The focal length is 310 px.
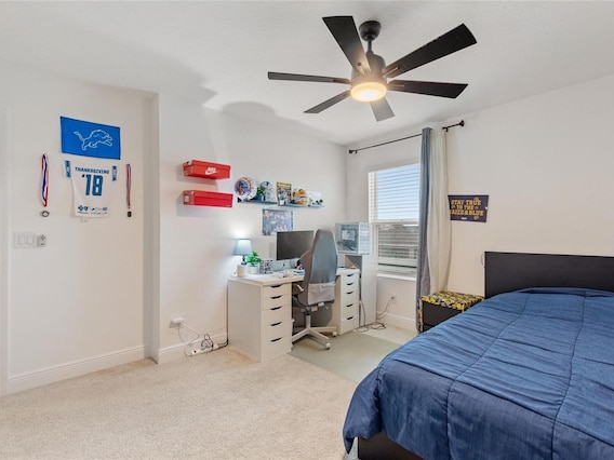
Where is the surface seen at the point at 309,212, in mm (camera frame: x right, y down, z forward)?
(37, -240, 4168)

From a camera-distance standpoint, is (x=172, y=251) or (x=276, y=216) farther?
(x=276, y=216)

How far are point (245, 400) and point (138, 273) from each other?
160 cm

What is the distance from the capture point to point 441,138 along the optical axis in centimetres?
346

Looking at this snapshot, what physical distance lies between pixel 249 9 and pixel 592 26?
2098 mm

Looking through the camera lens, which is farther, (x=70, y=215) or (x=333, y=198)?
(x=333, y=198)

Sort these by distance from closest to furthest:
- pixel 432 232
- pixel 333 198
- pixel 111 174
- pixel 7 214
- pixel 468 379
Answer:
pixel 468 379
pixel 7 214
pixel 111 174
pixel 432 232
pixel 333 198

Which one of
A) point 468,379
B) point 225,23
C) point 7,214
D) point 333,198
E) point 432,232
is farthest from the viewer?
point 333,198

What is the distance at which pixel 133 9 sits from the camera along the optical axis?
1.78m

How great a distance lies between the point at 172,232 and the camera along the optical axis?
9.70 ft

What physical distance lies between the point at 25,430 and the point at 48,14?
8.18 ft

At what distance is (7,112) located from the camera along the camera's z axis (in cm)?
232

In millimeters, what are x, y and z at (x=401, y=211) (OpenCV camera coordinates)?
(1248, -249, 4069)

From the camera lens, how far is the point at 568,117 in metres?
2.72

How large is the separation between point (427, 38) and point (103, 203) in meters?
2.88

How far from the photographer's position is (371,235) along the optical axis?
14.3ft

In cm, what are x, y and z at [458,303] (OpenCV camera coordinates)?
(145, 71, 295)

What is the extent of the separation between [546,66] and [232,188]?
2957mm

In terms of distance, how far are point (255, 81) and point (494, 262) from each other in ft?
9.26

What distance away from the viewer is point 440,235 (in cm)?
343

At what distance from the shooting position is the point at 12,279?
7.69 feet

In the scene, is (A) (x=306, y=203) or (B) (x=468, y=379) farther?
(A) (x=306, y=203)

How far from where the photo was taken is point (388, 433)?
53.9 inches
